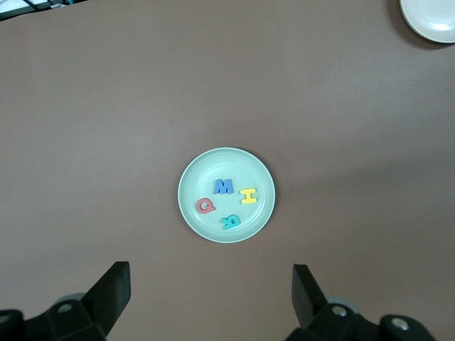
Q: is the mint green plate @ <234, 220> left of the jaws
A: No.
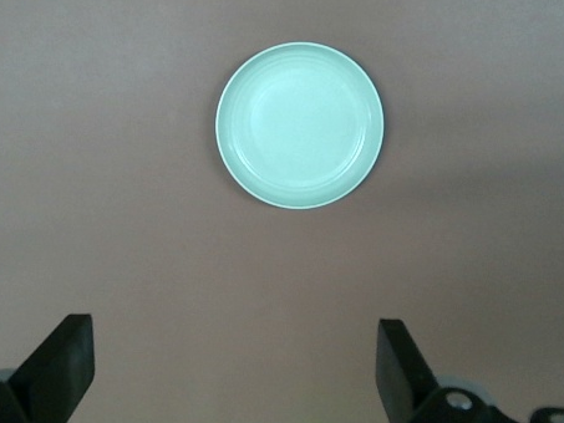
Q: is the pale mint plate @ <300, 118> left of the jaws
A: No.
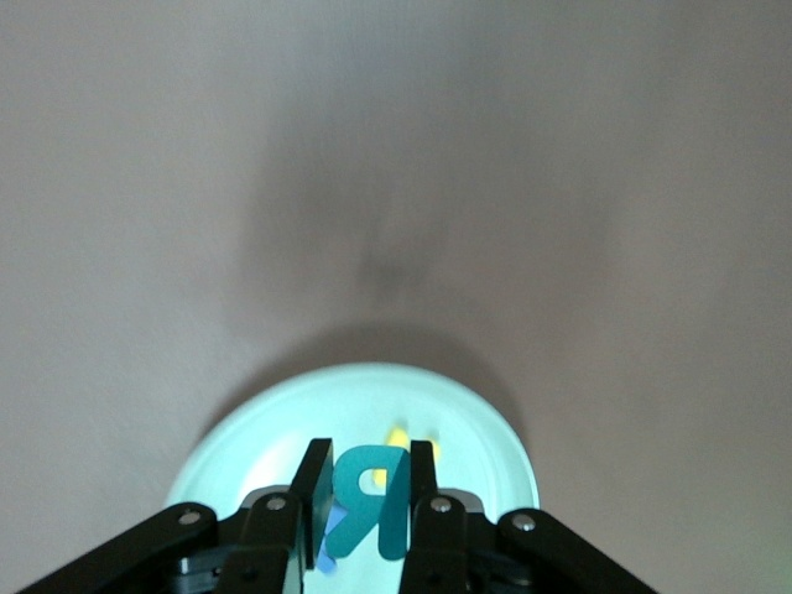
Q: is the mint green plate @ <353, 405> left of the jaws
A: Yes.
